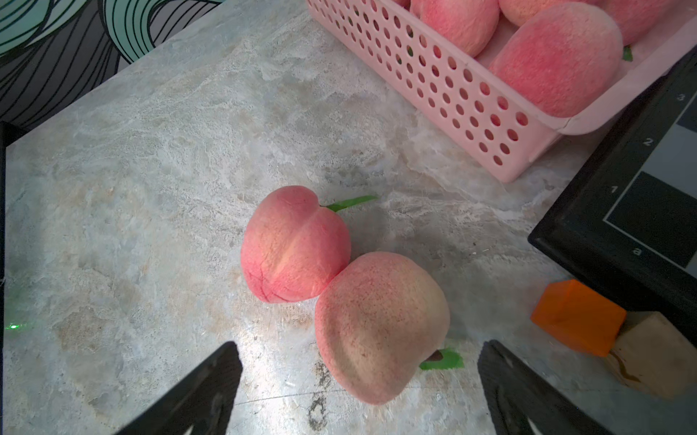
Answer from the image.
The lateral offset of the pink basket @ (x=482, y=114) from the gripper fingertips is 8.8 cm right.
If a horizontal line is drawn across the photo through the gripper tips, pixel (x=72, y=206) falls above it.
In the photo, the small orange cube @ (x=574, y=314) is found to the right of the gripper.
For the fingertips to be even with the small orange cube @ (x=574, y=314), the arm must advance 4.3 cm.
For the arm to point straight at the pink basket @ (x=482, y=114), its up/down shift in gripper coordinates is 7.1 cm up.
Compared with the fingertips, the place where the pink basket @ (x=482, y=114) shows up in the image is higher.
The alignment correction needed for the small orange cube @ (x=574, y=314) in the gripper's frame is 12.9 cm right and 2.6 cm down.
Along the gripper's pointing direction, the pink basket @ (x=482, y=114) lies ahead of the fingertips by 12.2 cm.
